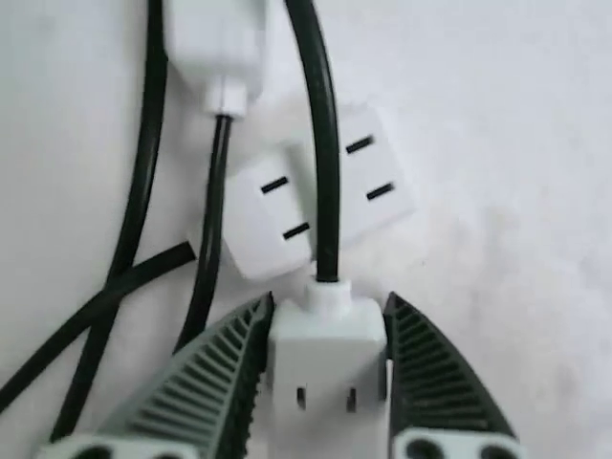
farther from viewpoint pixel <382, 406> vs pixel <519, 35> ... Pixel <519, 35>.
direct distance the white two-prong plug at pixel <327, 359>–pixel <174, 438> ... 3.8 centimeters.
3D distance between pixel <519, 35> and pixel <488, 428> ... 11.6 centimeters.
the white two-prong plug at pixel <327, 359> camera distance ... 10.3 centimeters.
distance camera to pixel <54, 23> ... 13.5 centimeters.
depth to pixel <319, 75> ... 9.9 centimeters.
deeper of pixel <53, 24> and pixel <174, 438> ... Pixel <53, 24>.
